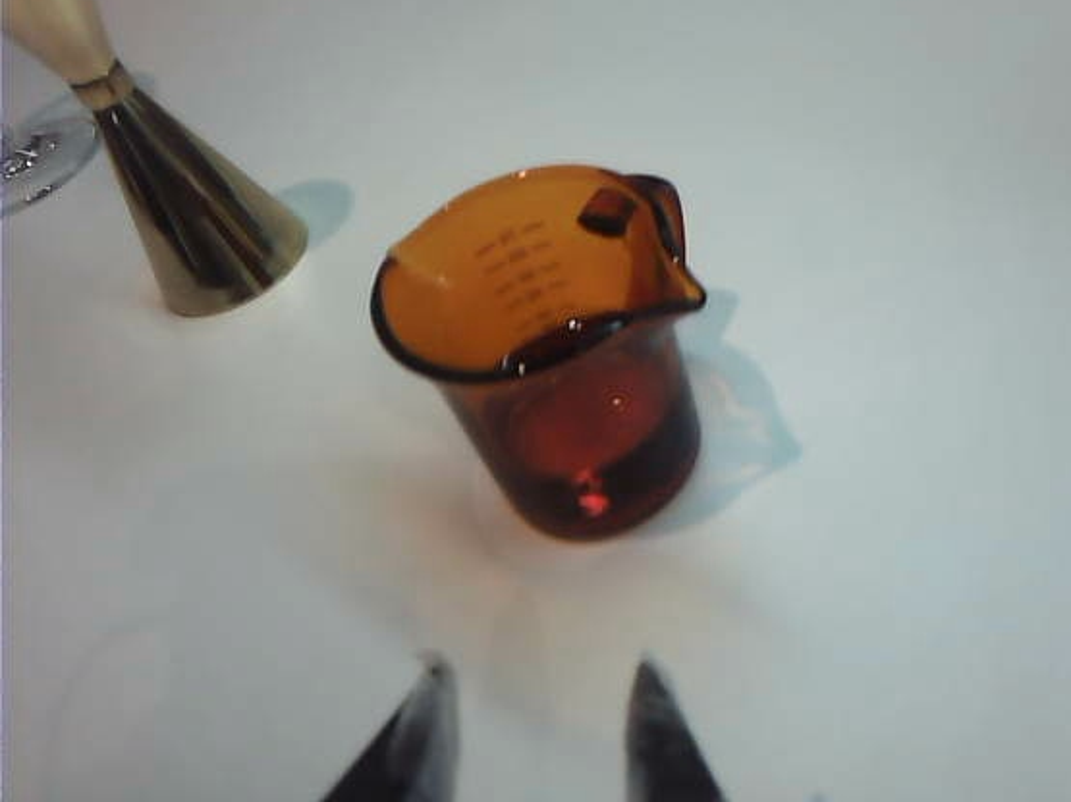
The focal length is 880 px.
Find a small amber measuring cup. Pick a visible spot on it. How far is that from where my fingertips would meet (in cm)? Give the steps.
Where the fingertips would meet: at (546, 678), depth: about 9.6 cm
Small amber measuring cup: at (537, 295), depth: about 20.3 cm
Forward = object depth - fingertip depth = 20.3 - 9.6 = 10.7 cm
Right of the fingertips: about -1.2 cm
Down from the fingertips: about -4.7 cm
Distance = sqrt(forward^2 + right^2 + down^2) = sqrt(10.7^2 + (-1.2)^2 + (-4.7)^2) = 11.7 cm
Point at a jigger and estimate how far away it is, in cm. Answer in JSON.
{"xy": [220, 241], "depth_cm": 28.0}
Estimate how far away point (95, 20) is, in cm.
24.0
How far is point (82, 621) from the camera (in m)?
0.21
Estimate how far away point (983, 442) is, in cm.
18.9
